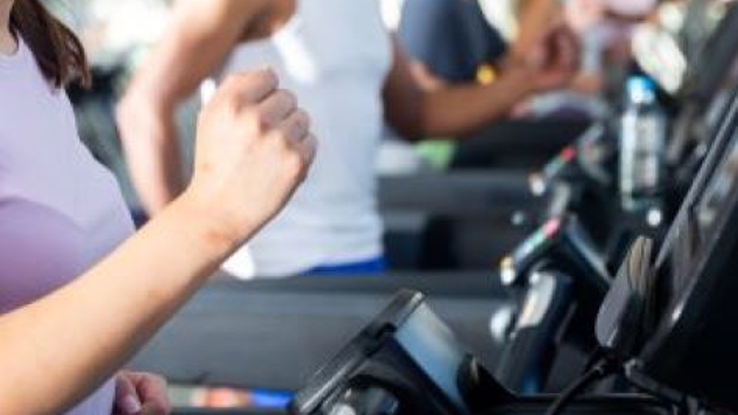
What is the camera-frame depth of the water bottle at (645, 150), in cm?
330.9
